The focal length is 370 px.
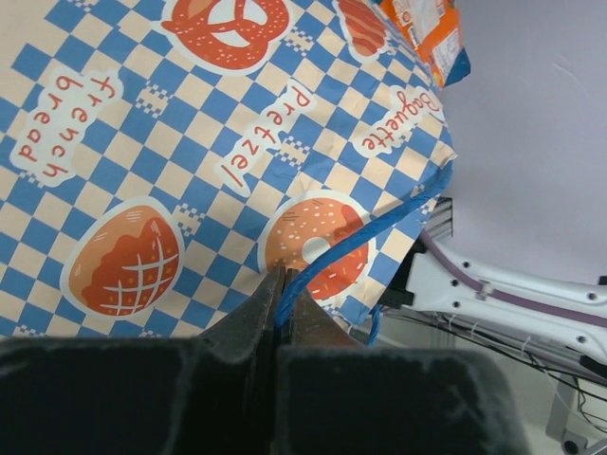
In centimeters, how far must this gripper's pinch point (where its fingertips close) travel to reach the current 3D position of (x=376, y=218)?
3.9

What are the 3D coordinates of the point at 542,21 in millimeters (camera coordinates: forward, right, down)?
(620, 406, -353)

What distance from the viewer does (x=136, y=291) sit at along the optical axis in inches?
5.73

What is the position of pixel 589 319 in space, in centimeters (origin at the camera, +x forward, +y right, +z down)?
(28.1, 22.0, 6.9)

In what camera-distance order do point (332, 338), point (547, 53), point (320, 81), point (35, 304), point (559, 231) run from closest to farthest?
point (332, 338), point (35, 304), point (320, 81), point (547, 53), point (559, 231)

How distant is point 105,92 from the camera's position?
0.144m

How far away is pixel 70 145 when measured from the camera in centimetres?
13.9

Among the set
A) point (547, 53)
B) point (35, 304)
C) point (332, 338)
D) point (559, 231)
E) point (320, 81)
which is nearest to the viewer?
point (332, 338)

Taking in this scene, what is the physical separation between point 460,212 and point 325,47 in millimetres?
758

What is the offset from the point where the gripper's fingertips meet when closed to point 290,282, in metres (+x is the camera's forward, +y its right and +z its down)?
(-0.027, -0.005, -0.002)

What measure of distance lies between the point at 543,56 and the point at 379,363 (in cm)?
79.1

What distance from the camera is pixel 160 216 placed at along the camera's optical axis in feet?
0.478

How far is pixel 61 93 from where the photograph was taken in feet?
0.459

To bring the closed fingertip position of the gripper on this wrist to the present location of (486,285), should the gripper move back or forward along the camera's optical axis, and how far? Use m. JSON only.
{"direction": "forward", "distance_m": 0.152}

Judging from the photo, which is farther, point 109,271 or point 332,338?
point 109,271

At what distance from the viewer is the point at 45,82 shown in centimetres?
13.9

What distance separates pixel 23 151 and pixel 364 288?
0.145 metres

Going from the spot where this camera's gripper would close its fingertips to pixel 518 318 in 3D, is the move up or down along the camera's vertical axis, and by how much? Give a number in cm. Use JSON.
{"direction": "down", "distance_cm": 5.2}

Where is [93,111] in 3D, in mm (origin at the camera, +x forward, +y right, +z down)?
(142, -81, -46)

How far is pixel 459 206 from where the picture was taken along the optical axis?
834 mm

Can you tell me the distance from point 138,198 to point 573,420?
0.963 metres

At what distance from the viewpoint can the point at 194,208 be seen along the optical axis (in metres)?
0.149

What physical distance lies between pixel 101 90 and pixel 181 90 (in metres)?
0.030

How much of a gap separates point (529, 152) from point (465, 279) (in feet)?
1.731

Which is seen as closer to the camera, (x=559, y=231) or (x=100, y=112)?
(x=100, y=112)

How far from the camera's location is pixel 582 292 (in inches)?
11.22

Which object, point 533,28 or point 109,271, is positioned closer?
point 109,271
